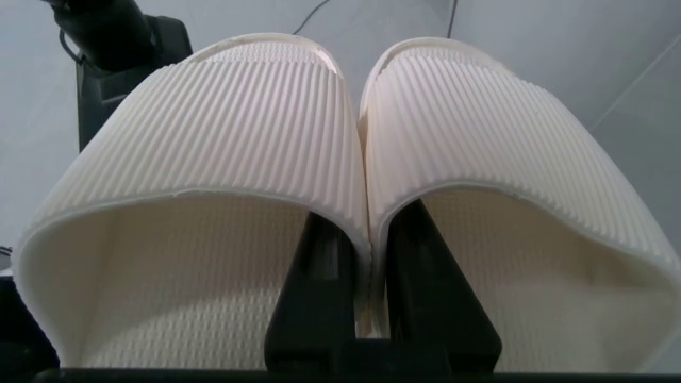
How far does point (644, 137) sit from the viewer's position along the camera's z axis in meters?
0.31

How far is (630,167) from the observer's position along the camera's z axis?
330 mm

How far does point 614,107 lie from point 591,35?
71mm

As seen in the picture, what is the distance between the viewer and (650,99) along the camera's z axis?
290mm

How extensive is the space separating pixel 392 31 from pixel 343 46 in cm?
13.9

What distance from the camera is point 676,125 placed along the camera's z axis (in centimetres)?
27.9

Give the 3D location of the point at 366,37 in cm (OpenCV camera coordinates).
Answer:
(7.6, -42.2, 95.6)

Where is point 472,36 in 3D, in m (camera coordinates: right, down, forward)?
(0.192, -0.221, 0.495)

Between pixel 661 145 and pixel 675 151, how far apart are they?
1.1 cm

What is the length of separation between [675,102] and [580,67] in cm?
9.2

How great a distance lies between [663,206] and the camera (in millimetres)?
312

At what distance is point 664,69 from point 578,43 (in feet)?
0.28

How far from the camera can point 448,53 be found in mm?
167

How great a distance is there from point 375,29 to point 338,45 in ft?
0.36

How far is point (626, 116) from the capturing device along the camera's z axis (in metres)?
0.32

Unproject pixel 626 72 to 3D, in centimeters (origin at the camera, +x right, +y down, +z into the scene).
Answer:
(25.2, -10.4, 30.2)

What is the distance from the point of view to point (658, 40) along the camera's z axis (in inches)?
10.65

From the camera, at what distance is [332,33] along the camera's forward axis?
38.73 inches
